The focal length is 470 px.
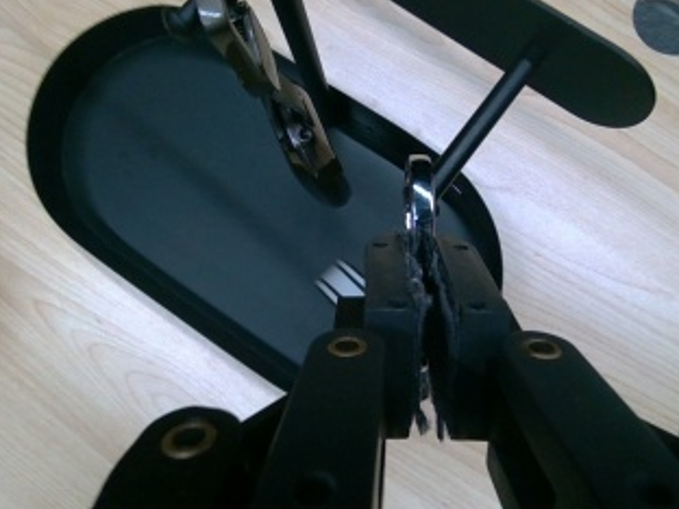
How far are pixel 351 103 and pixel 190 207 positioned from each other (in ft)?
0.390

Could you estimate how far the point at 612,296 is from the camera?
10.44 inches

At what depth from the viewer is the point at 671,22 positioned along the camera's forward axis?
0.279 metres

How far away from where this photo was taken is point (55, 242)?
1.026 ft

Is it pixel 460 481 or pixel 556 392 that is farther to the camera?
pixel 460 481

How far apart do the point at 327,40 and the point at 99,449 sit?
0.950ft

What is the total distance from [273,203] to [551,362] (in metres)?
0.246

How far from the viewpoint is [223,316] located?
0.294 metres

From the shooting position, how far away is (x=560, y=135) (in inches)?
11.00

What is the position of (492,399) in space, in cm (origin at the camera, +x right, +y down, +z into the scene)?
(2.5, 2.4, 7.6)

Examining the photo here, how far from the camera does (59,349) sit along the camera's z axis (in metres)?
0.305

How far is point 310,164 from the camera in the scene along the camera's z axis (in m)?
0.189

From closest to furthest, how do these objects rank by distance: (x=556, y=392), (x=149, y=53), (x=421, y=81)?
(x=556, y=392) < (x=421, y=81) < (x=149, y=53)

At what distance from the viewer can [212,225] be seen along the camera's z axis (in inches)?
11.86

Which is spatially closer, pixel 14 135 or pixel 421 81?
pixel 421 81

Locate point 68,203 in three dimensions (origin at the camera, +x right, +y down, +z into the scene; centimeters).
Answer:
(-17.0, -3.2, 31.1)

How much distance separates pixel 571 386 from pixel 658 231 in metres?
0.261

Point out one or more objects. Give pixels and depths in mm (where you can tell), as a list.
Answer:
- round grey disc (673, 20): 279 mm
- thin peg (484, 116)
